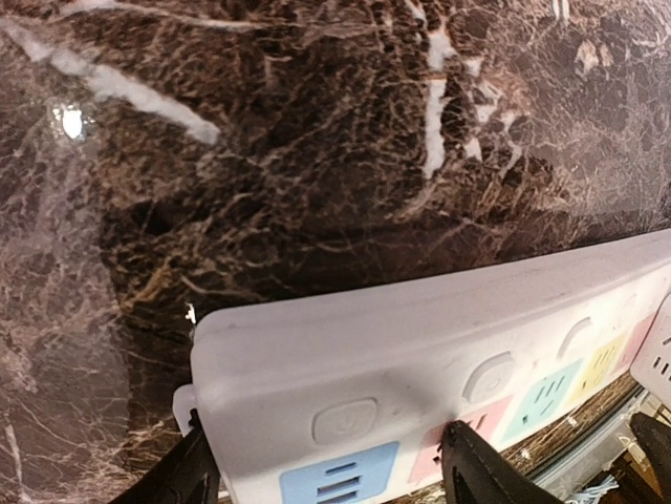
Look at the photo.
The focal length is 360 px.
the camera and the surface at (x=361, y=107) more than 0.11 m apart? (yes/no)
No

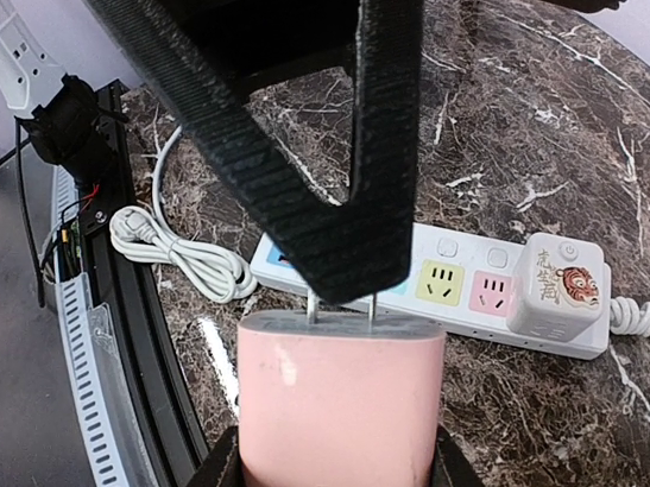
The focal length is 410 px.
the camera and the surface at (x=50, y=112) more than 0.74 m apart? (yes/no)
No

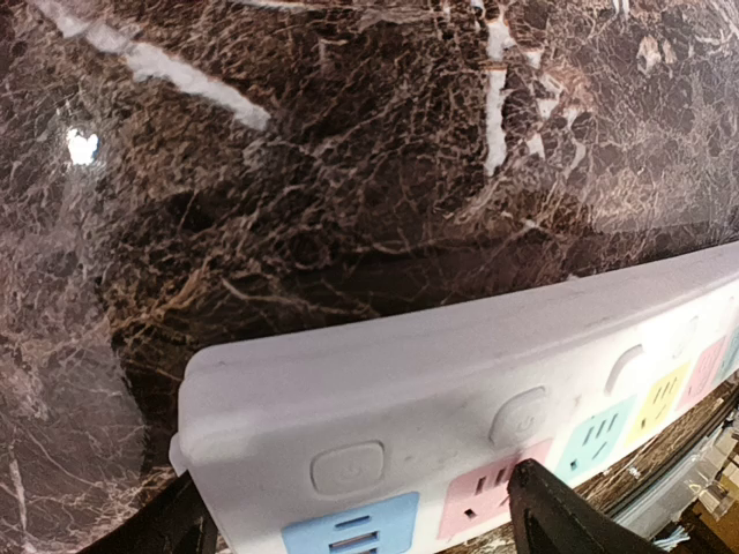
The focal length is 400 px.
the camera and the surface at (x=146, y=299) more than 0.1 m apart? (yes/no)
No

